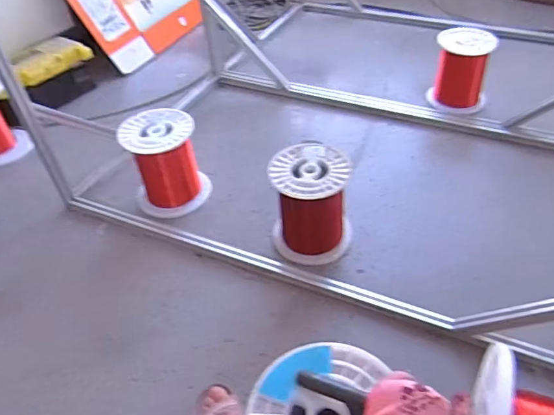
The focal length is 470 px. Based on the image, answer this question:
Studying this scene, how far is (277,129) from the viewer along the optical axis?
165.2 cm

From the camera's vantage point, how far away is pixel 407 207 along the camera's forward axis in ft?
4.314

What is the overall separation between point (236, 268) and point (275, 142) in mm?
548

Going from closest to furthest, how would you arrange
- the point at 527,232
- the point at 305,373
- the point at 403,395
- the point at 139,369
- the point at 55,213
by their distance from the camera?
the point at 403,395
the point at 305,373
the point at 139,369
the point at 527,232
the point at 55,213

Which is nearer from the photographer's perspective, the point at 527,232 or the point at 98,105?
the point at 527,232

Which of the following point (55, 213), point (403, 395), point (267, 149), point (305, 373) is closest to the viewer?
point (403, 395)

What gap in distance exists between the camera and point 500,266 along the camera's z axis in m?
1.167

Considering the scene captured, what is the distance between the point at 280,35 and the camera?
2.109 metres

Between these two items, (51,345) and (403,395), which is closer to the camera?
(403,395)

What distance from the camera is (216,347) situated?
1.062 metres

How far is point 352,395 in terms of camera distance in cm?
50.5

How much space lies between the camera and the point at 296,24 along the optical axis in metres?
2.177

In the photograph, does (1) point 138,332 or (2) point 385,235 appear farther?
(2) point 385,235

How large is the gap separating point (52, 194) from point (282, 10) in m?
1.408

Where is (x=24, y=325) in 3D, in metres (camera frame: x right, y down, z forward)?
(-0.584, 0.276, 1.161)

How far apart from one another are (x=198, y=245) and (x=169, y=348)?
0.959 feet

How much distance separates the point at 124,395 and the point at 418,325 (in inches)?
25.26

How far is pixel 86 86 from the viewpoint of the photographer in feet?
6.028

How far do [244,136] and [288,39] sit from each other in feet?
2.306

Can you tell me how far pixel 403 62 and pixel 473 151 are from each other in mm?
521

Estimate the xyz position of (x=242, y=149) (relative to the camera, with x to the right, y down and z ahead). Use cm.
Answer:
(-10.9, -19.0, 156.8)

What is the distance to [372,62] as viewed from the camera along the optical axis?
1908 millimetres

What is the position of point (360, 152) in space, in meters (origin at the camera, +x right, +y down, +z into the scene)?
(0.272, -0.177, 1.503)
